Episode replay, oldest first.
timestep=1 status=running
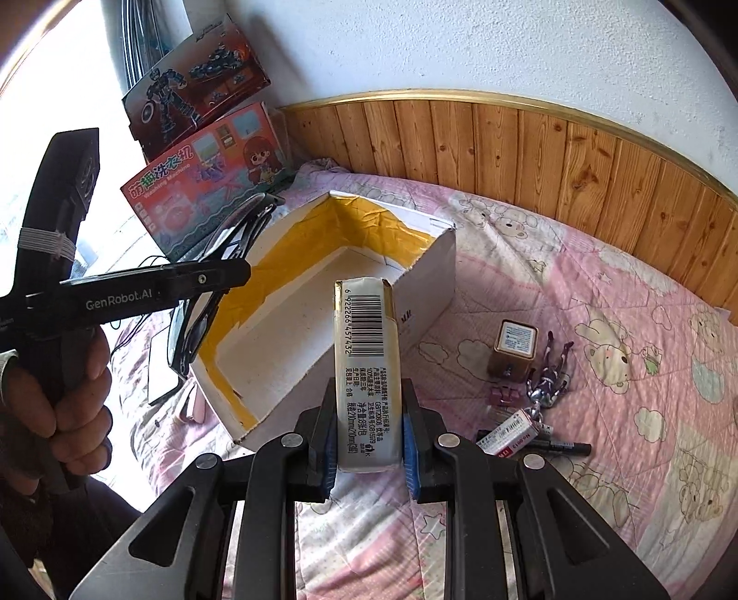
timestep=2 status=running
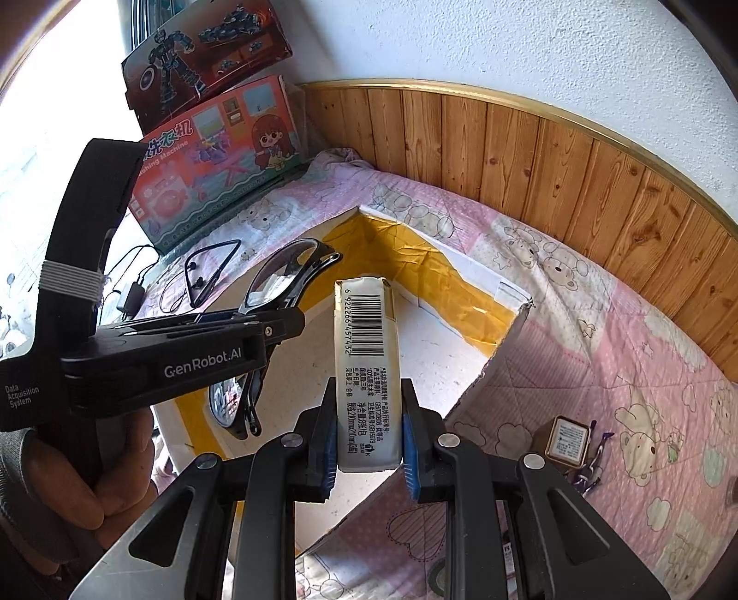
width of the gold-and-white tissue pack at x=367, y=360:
2.3 cm
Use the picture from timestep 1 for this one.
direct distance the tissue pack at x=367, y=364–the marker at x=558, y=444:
25.4 cm
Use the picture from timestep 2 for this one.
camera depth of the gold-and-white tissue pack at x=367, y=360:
10.1 cm
